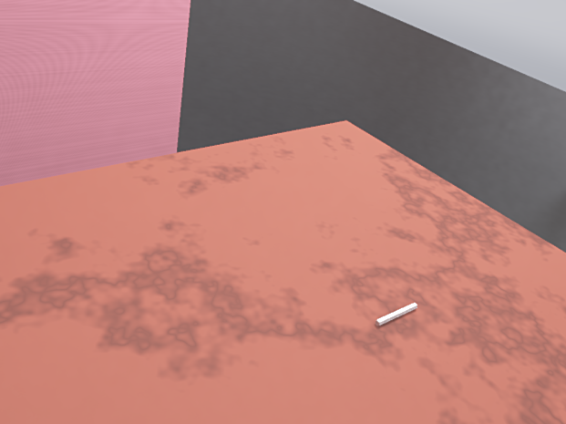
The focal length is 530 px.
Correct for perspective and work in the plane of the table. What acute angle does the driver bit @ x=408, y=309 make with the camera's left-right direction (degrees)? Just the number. 35
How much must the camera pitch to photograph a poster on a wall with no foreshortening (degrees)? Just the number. 33
